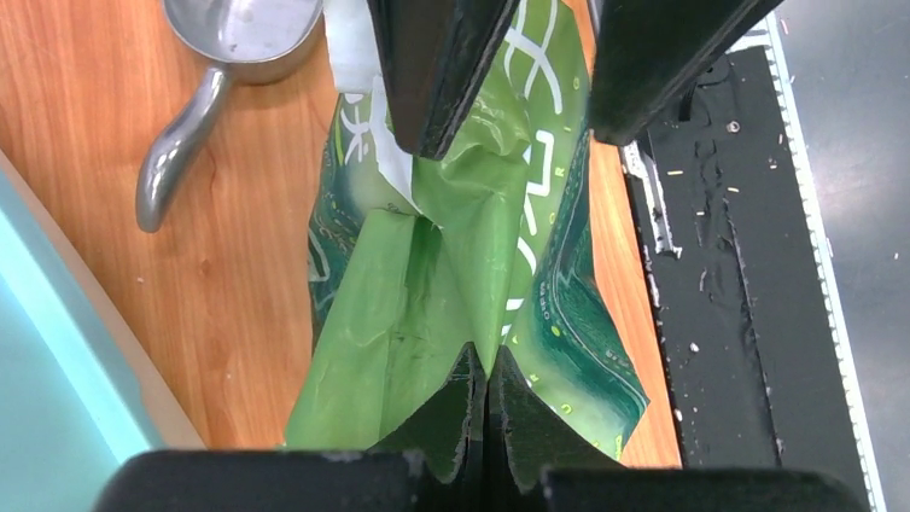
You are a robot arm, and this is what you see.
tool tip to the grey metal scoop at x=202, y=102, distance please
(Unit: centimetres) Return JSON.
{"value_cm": 22.9}

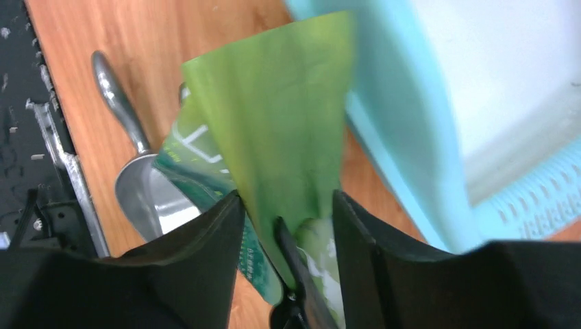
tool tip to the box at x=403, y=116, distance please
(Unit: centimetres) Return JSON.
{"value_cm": 11.6}

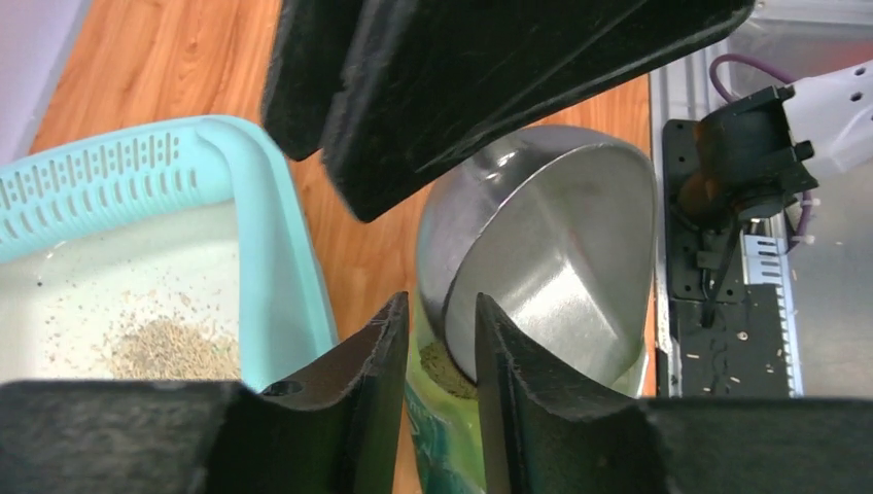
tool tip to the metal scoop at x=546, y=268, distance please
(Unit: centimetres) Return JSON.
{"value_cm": 4.7}

